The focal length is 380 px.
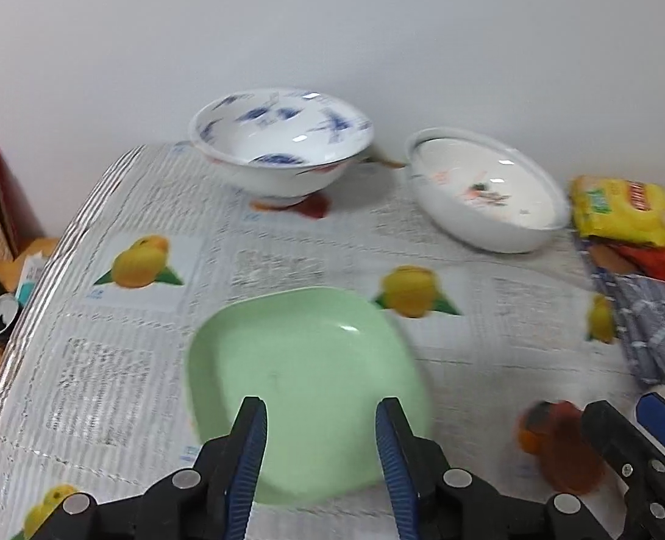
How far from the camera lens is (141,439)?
214 mm

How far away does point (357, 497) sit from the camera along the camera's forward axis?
210 millimetres

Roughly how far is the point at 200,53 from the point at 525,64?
402 millimetres

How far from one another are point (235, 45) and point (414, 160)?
0.830 feet

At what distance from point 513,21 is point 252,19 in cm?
30.8

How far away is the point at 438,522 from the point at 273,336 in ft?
0.695

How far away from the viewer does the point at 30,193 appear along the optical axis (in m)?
0.497

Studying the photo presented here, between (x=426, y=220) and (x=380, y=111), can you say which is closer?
(x=426, y=220)

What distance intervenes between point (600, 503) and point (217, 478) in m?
0.326

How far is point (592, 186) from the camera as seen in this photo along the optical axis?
42.8cm

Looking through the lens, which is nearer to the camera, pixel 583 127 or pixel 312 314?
pixel 312 314

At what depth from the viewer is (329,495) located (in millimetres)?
183

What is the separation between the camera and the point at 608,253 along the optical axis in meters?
0.427

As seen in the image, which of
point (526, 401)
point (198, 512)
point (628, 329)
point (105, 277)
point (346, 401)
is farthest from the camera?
point (628, 329)

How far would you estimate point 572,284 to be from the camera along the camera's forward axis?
384 millimetres

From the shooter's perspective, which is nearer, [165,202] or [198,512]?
[198,512]

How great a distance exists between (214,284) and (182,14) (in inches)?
13.10

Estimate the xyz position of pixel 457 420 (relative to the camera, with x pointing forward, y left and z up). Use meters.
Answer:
(0.255, -0.095, -0.111)

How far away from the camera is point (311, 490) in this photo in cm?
19.8

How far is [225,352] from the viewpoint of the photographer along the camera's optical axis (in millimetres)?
249

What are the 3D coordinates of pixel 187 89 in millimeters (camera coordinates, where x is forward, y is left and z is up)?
(418, 181, 236)

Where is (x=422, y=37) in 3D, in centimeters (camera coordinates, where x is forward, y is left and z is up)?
(37.7, -10.6, 27.9)

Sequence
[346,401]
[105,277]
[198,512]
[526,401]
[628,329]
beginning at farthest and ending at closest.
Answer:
[628,329]
[105,277]
[526,401]
[346,401]
[198,512]
